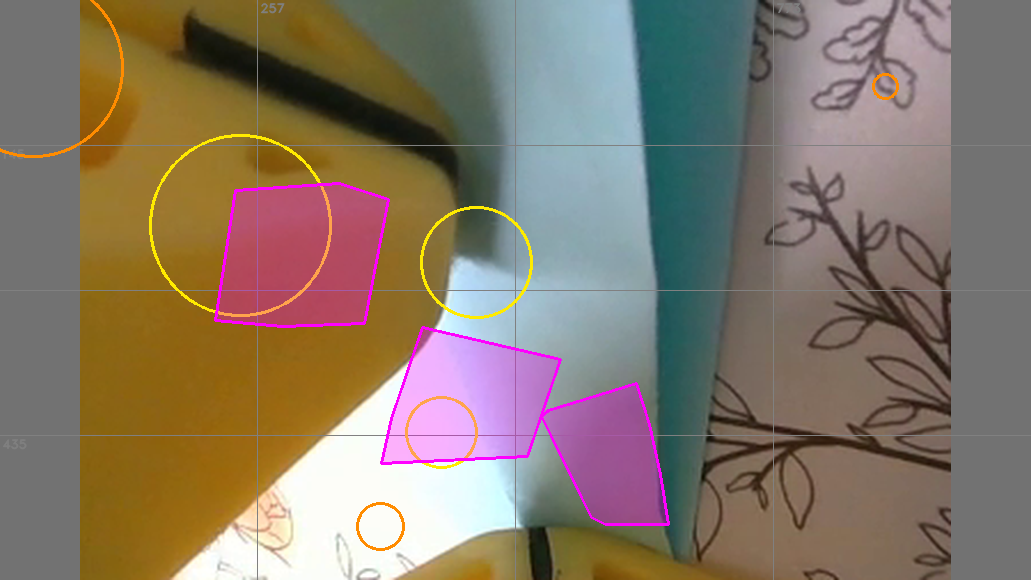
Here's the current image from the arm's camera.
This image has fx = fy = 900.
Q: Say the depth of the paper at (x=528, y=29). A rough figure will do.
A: Depth: 6 cm.
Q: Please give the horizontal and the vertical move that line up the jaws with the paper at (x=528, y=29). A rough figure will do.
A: 0 cm to the left and 6 cm up should do it.
